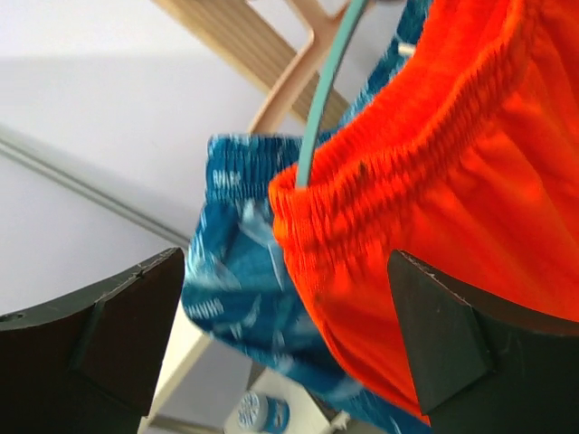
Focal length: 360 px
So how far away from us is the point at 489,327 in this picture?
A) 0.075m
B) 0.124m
A)
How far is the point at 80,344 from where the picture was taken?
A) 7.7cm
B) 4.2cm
A)
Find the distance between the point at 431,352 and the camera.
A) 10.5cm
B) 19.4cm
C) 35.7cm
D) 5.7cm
A)
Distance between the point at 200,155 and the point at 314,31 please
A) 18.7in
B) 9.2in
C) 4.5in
A)
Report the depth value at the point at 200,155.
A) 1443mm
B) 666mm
B)
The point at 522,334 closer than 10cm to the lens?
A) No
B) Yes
B)
